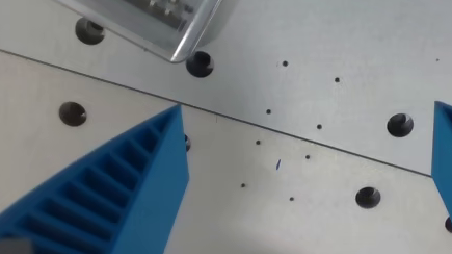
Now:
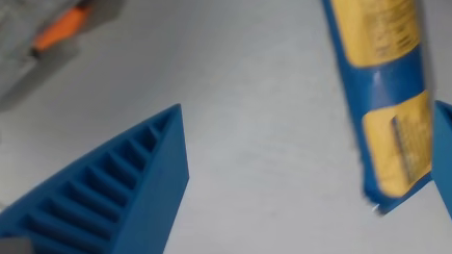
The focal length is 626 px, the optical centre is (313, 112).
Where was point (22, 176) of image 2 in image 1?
[237, 90]
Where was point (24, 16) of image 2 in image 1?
out of view
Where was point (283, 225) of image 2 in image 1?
[446, 69]
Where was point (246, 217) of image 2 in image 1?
[414, 71]
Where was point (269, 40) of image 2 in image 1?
out of view
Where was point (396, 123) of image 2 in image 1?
out of view
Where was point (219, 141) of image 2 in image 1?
[375, 11]
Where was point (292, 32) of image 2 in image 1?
out of view
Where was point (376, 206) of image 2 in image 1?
out of view
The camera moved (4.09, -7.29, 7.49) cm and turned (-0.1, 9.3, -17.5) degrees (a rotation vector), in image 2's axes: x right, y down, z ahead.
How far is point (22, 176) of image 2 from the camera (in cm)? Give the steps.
Match in image 1: (237, 90)
Lens distortion: small
Corrected for the turn = (237, 90) rotated by (0.1, -9.3, 17.5) degrees = (143, 50)
Shift in y = 50 − 176 = -126 px
Pixels from centre = 50 − 112 = -62 px
Depth = (focal length × move down − pixels from centre × move ahead) / shift = (626 × (-7.29) − (-62) × 7.49) / (-126) = (-4563.54 − (-464.38)) / (-126) = -4099.16 / (-126) = 32.5 cm
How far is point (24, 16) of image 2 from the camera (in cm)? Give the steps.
Match in image 1: out of view, so can't triangulate
Depth by eye ≈ 27.1 cm
